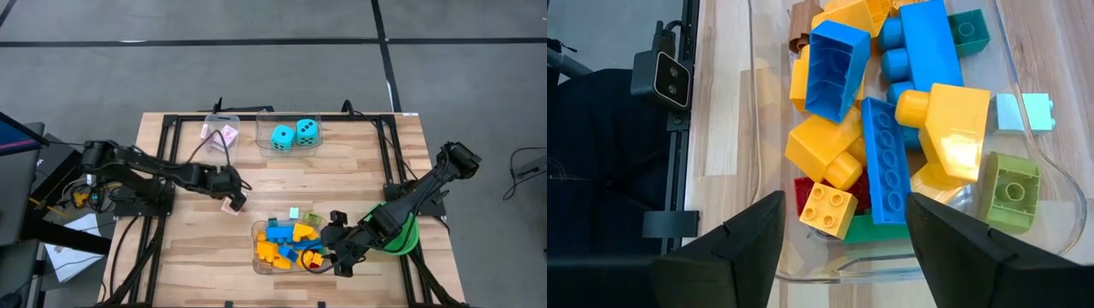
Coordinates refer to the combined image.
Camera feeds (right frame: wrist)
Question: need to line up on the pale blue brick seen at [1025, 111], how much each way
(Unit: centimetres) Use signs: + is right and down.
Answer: [16.0, -1.0]

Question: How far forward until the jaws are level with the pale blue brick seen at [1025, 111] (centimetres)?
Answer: 13.2

